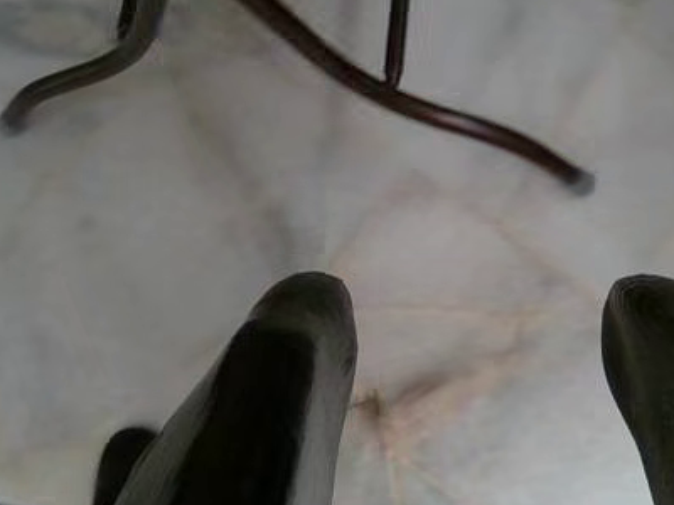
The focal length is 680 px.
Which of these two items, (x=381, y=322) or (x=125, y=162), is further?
(x=125, y=162)

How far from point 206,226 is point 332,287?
0.663 meters

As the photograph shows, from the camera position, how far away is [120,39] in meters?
0.659

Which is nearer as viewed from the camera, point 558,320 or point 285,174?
point 558,320

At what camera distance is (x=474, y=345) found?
660mm

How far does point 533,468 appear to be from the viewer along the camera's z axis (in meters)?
0.623

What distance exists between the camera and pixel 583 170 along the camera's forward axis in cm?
67.0

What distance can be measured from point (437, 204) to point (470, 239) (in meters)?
0.051

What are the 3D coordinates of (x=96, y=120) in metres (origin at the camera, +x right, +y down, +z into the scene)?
(-0.283, -0.156, 0.822)

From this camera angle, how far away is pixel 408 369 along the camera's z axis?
664mm

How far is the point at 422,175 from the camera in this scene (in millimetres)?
711

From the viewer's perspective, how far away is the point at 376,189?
28.20 inches

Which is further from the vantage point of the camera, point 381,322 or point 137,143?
point 137,143

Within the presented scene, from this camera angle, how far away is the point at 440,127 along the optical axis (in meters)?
0.605

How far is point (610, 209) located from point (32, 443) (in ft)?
2.082

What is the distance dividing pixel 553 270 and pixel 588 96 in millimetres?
211

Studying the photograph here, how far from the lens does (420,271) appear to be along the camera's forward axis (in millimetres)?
687

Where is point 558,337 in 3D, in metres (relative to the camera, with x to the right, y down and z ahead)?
(0.216, 0.084, 0.650)

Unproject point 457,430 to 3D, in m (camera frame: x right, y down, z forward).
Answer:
(0.115, 0.170, 0.642)

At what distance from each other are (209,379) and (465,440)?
607 millimetres

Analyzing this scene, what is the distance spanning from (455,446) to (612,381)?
0.569 metres
